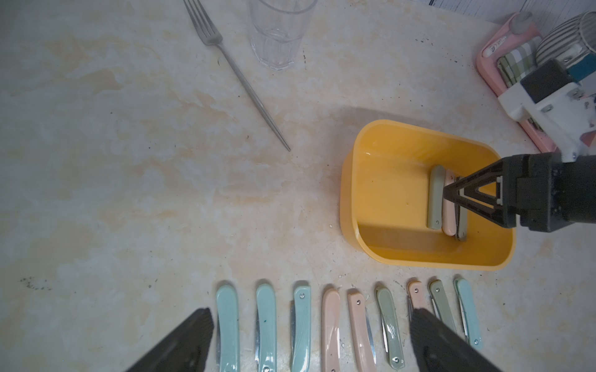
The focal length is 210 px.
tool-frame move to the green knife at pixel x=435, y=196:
20.6 cm right, 6.3 cm down and 22.0 cm forward
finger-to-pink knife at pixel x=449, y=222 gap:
31.5 cm
